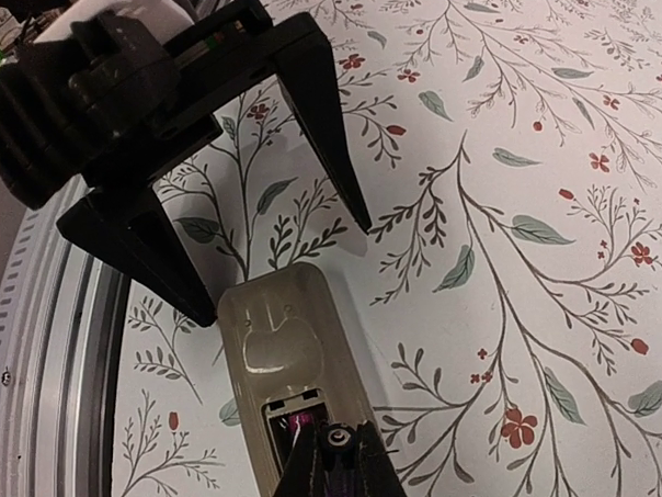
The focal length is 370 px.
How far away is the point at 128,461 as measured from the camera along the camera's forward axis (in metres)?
0.142

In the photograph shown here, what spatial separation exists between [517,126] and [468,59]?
0.073 metres

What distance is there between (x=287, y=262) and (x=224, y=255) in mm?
36

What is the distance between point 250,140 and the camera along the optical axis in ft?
0.739

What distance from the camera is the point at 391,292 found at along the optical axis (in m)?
0.159

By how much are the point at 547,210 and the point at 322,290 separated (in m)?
0.115

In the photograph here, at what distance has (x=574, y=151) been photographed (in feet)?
0.568

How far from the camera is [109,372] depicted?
16.9 centimetres

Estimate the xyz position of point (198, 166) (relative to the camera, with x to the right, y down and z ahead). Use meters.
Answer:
(-0.084, -0.052, 0.224)

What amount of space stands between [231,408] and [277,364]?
0.039 meters

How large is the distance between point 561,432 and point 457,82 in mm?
205

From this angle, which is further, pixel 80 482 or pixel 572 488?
pixel 80 482

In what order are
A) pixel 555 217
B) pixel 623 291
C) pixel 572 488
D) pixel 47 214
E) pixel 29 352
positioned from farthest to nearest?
1. pixel 47 214
2. pixel 29 352
3. pixel 555 217
4. pixel 623 291
5. pixel 572 488

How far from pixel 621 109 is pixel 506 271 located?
0.505 feet

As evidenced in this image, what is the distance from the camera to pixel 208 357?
0.161 m

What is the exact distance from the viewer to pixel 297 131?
0.221 m

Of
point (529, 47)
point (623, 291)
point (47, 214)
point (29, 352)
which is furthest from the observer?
point (47, 214)

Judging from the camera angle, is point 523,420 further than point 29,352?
No

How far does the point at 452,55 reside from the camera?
0.759 feet

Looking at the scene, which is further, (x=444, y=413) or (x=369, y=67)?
(x=369, y=67)

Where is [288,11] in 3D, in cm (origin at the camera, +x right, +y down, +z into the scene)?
(-4.2, -23.1, 31.4)

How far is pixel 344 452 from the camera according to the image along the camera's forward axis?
3.29 inches

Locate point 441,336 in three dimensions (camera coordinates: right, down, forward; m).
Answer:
(0.045, 0.036, 0.145)
